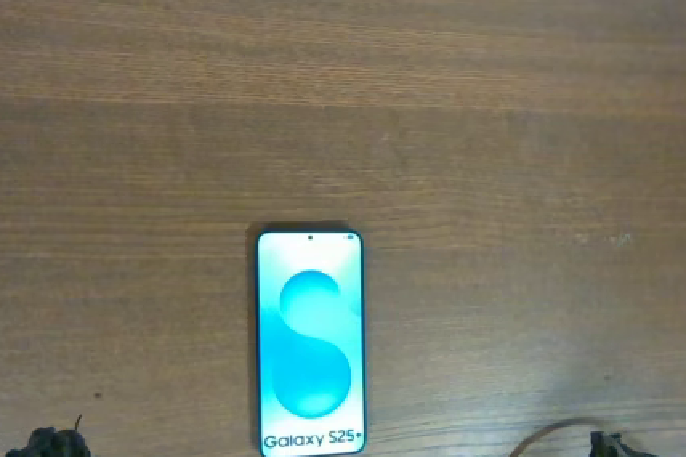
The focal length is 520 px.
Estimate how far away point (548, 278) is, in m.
0.42
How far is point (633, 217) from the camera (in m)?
0.44
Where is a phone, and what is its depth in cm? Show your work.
Pixel: (310, 300)
Edges: (308, 232), (313, 456)
Span in the image = sqrt((313 - 308)^2 + (456 - 232)^2) = 224 px
Real span: about 15.6 cm
Distance from the camera = focal length * real span / span in the image = 520 * 15.6 / 224 = 36.2 cm
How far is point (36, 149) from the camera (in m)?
0.33
